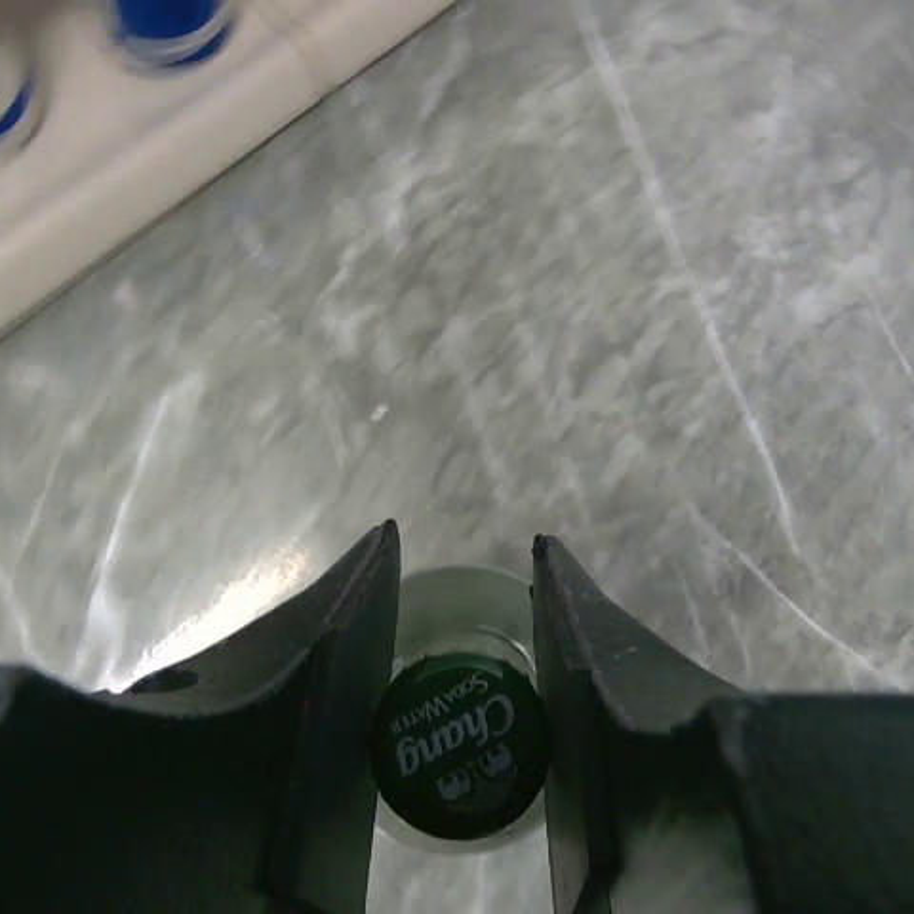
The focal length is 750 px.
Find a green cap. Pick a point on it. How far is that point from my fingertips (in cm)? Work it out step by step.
Where the fingertips would meet: pixel (470, 550), depth: about 14.9 cm
Green cap: pixel (461, 741), depth: about 10.4 cm
Forward = object depth - fingertip depth = 10.4 - 14.9 = -4.5 cm
Right of the fingertips: about 0.1 cm
Down from the fingertips: about 2.2 cm
Straight-line distance = sqrt(forward^2 + right^2 + down^2) = sqrt((-4.5)^2 + 0.1^2 + 2.2^2) = 5.0 cm
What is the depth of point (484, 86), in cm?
31.6
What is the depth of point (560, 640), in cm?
9.1
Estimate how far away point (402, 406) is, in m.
0.289
